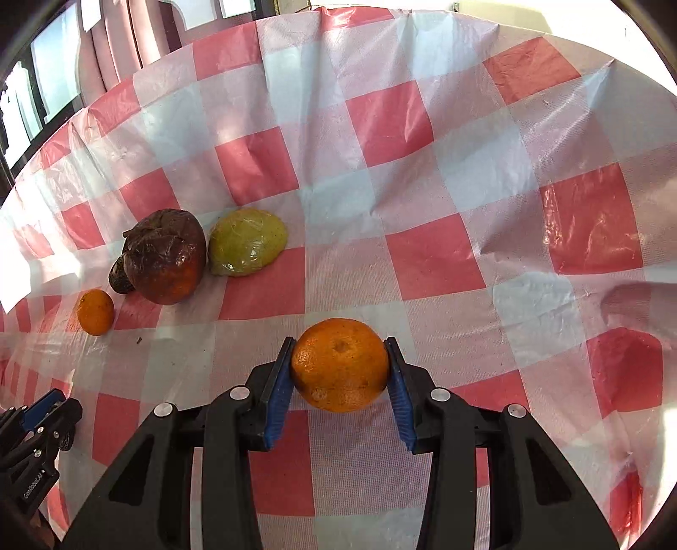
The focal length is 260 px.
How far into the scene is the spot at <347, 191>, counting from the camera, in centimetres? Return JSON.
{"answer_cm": 19.2}

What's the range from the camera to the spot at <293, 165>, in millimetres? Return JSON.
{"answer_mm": 185}

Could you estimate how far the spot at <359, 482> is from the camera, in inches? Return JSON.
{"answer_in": 3.6}

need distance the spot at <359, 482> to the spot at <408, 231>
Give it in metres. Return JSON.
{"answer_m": 0.157}

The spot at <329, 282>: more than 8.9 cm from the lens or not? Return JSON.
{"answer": true}

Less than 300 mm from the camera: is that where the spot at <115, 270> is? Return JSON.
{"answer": true}

